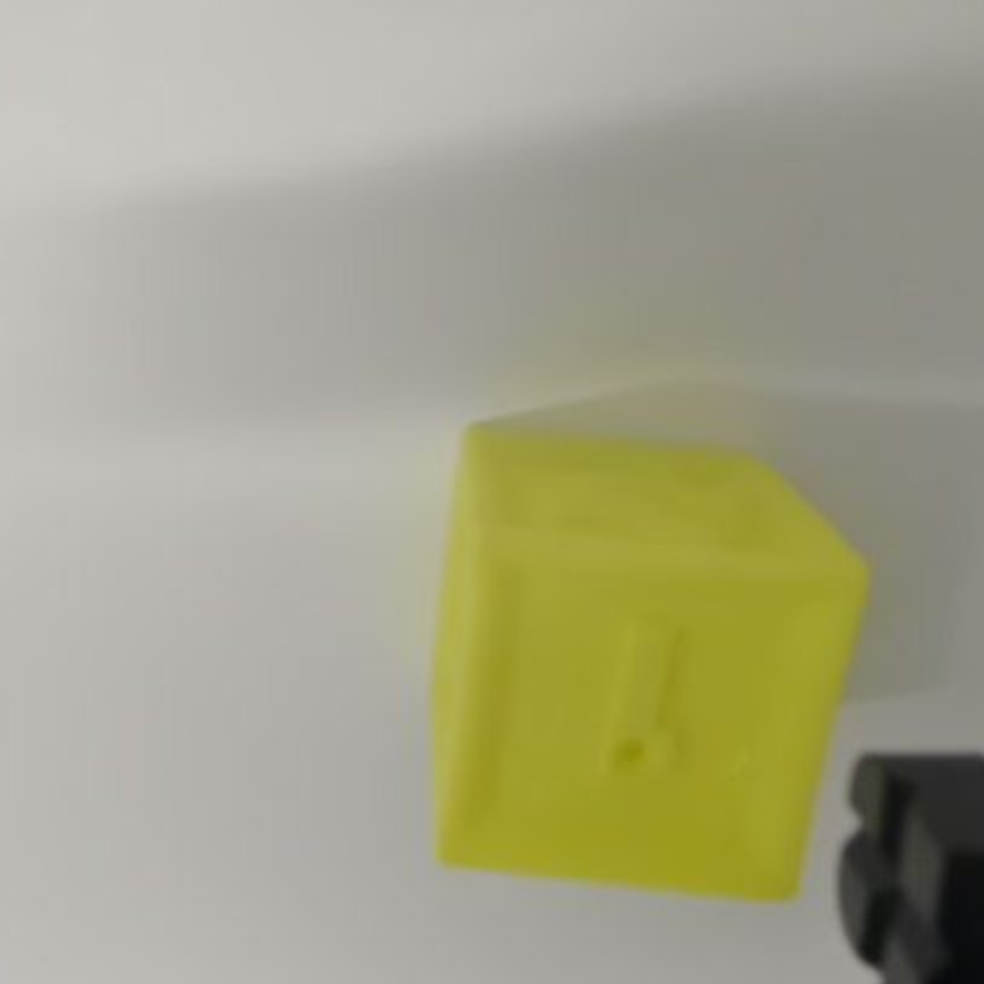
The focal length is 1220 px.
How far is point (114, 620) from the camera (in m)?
0.224
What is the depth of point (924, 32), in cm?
19.3
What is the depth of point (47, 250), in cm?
20.5
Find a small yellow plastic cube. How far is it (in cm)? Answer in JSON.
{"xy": [651, 622], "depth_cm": 16.7}
